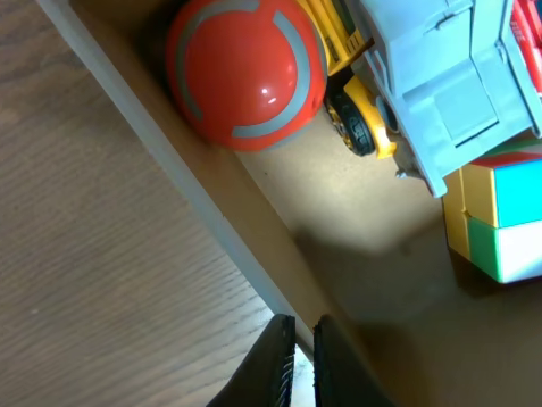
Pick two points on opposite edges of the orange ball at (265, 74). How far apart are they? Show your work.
Real size ≈ 4.9 cm
Edge pixels: (167, 74), (325, 74)
Apparent size = 325 - 167 = 158 px
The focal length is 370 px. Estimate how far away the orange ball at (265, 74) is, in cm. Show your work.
Distance = focal length * real size / apparent size = 370 * 4.9 / 158 = 11.5 cm
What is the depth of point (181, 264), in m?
0.195
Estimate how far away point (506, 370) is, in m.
0.140
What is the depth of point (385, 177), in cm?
18.7
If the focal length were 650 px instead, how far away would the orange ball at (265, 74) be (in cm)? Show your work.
Distance = focal length * real size / apparent size = 650 * 4.9 / 158 = 20.2 cm
